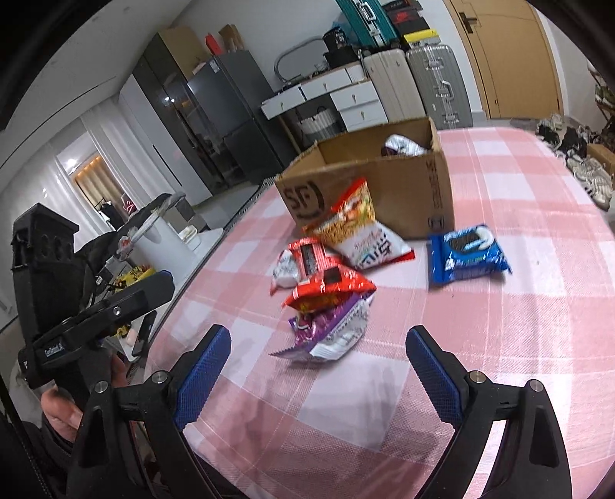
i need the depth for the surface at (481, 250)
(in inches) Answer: 7.7 in
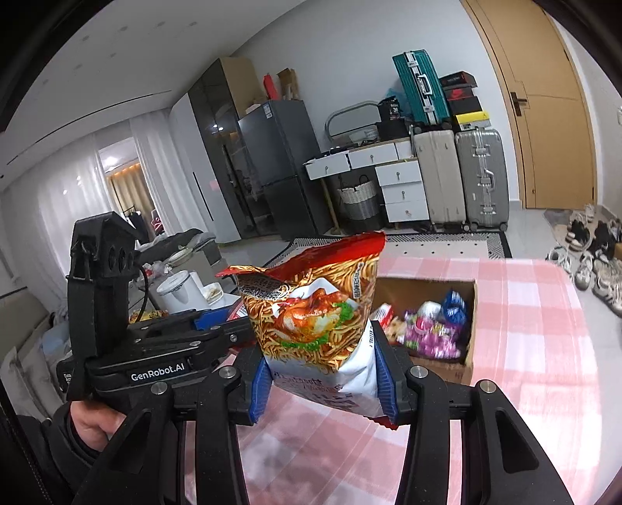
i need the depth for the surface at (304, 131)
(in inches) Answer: 96.4 in
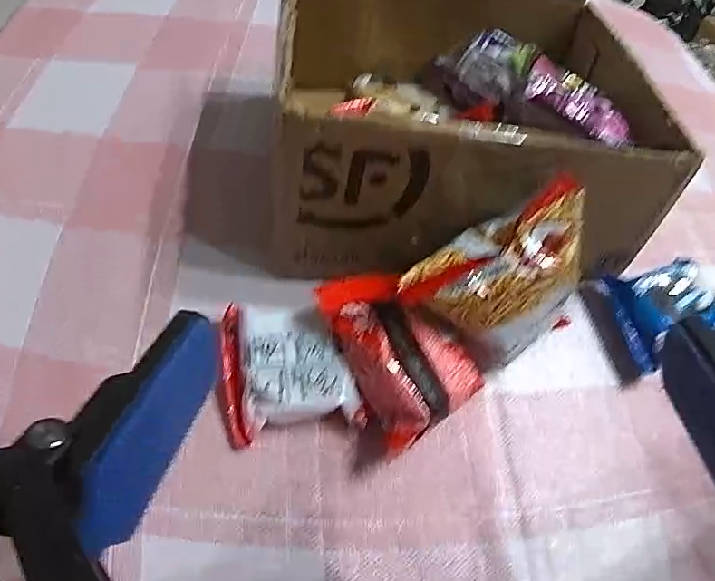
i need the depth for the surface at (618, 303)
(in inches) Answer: 13.2 in
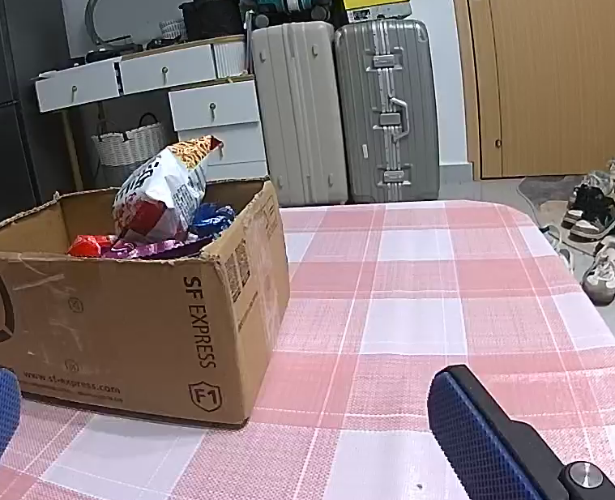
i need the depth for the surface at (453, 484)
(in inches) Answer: 9.4 in
